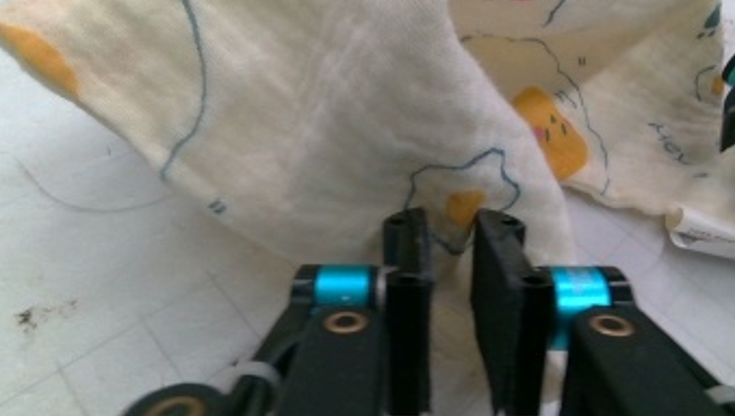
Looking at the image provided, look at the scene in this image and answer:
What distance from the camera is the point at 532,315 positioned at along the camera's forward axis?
7.3cm

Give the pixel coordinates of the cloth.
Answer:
(324, 107)

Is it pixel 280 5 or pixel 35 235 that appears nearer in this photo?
pixel 280 5

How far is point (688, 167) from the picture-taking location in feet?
0.571

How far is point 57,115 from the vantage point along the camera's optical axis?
0.167 metres

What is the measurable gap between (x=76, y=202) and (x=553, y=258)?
0.136 m

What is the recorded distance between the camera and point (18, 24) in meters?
0.097

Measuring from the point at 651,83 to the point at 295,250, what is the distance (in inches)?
6.18

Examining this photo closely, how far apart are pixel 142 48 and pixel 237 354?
7.4 centimetres

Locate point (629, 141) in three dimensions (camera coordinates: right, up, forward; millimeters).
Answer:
(103, 26, 178)

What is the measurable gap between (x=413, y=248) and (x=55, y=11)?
0.084 meters

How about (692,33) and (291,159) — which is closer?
(291,159)

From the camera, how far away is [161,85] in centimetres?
10.4

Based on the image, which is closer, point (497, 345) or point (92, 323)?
point (497, 345)

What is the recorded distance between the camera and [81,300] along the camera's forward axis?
0.126 metres

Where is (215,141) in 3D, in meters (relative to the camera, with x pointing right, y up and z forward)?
(-0.033, 0.014, 0.106)

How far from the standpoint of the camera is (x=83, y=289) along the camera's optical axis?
0.128m

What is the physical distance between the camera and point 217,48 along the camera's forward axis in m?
0.103
